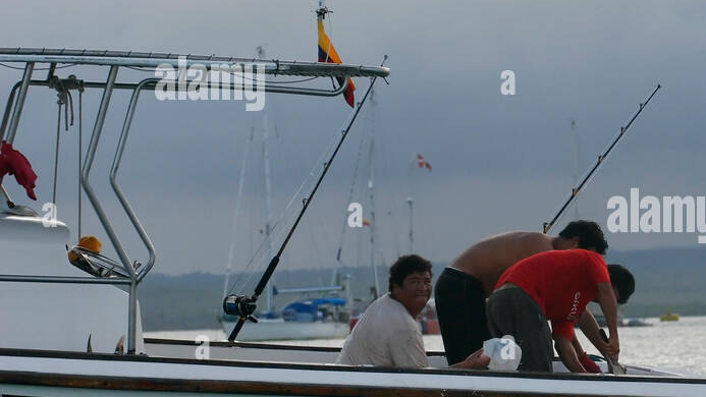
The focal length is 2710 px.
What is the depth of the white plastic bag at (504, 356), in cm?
1742.2
